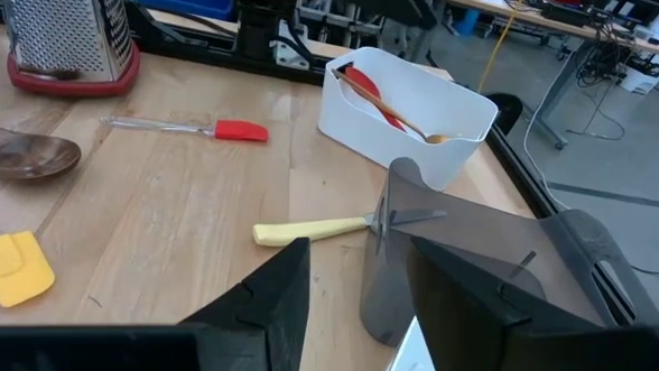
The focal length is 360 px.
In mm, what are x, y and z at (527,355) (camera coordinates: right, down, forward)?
(29, 25, 54)

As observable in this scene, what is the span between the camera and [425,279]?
0.09 metres

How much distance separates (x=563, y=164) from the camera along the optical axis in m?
2.48

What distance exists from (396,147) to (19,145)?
360mm

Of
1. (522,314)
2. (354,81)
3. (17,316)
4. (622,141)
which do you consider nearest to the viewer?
(522,314)

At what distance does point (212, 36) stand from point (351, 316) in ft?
1.51

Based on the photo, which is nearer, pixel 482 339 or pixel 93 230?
pixel 482 339

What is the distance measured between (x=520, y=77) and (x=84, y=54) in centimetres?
387.0

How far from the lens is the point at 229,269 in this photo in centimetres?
28.2

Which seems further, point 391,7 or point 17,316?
point 391,7

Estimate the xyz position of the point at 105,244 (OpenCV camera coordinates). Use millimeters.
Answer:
(-170, 45, 272)

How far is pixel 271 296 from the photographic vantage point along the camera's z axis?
6.8cm

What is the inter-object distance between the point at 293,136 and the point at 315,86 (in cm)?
14.7

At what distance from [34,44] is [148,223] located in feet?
0.77

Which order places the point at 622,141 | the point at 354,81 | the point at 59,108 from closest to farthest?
the point at 59,108
the point at 354,81
the point at 622,141

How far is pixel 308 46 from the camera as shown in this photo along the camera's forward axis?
2.127ft

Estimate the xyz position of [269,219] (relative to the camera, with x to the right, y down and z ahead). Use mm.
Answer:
(-55, 31, 332)

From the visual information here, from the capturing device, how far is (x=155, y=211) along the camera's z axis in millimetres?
306

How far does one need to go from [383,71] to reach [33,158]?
0.41 m

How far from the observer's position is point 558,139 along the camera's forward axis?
2693 mm

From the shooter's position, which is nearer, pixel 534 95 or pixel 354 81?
pixel 354 81

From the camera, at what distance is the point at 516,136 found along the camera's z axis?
263.7 cm

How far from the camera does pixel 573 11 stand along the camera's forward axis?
7.228ft
